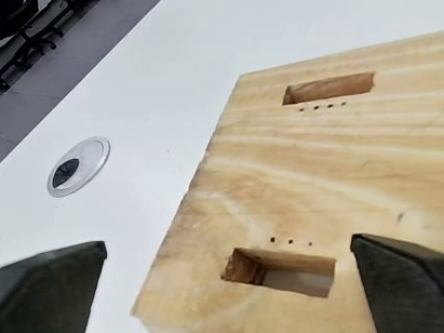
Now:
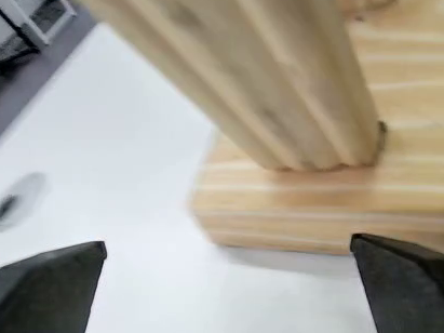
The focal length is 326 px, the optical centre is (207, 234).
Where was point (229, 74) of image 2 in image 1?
moved
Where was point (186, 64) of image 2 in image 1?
moved
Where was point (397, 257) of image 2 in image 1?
on the gripper
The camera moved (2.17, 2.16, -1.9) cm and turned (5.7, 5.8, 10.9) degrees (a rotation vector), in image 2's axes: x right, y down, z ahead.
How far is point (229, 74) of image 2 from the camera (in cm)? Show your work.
In image 1: it moved, so can't triangulate
Depth by eye: about 9.1 cm
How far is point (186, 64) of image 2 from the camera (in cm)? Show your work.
In image 1: it moved, so can't triangulate
Depth by eye: about 9.2 cm
